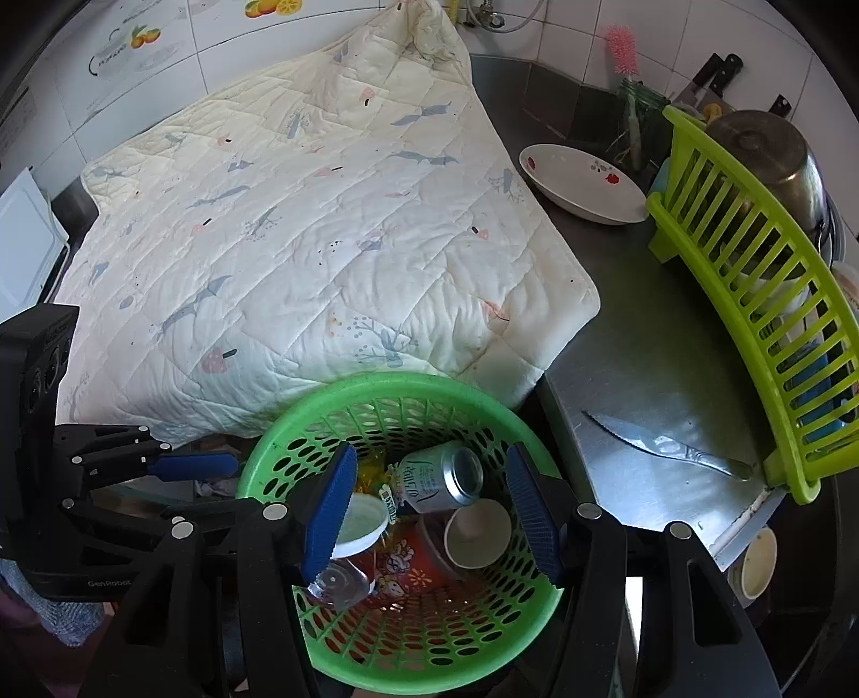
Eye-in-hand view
Along the horizontal axis of the image, is the can near 439,478 left or right of the white bowl near 589,187?
A) right
B) left
B
right or left: where does the white bowl near 589,187 have to go to get to the green basket near 436,640?
A) right
B) left
B
compared to the white bowl near 589,187, is the green basket near 436,640 closer to or farther from the camera?
A) closer
B) farther
A
What should the robot do to move the paper cup near 478,531 to where the can near 439,478 is? Give the distances along the camera's left/right, up/down and forward/back.
A) 40 mm left, 68 mm down, 22 mm back
B) 40 mm right, 68 mm down, 22 mm back
C) 40 mm left, 68 mm up, 22 mm back
D) 40 mm right, 68 mm up, 22 mm back
C
Which way does the paper cup near 478,531 have to go in the picture to reach the white bowl near 589,187? Up or down?
A) up
B) down
A
If the robot picked up the green basket near 436,640, which way would it have to carry it in the image to reach the paper cup near 478,531, down or up?
A) down
B) up
B
